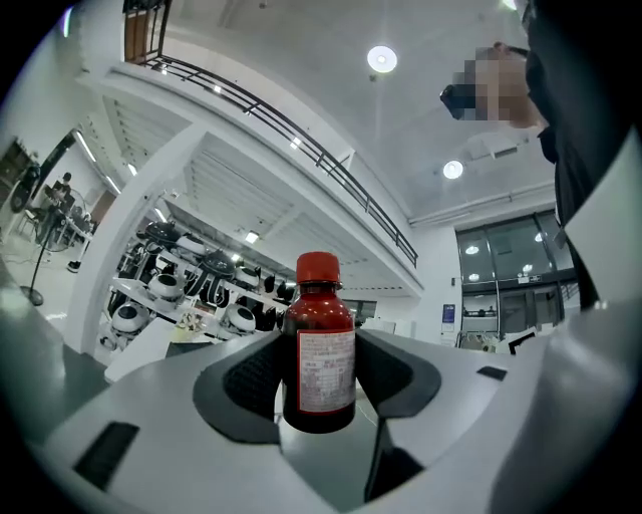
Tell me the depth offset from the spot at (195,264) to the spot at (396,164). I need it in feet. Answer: 7.3
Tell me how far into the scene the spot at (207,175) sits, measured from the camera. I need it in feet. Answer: 6.7
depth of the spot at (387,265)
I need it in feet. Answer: 8.4
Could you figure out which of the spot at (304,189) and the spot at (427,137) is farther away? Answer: spot at (427,137)
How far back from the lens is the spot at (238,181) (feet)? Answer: 6.8
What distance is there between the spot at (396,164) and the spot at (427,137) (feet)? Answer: 3.4
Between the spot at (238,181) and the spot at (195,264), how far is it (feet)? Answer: 5.3
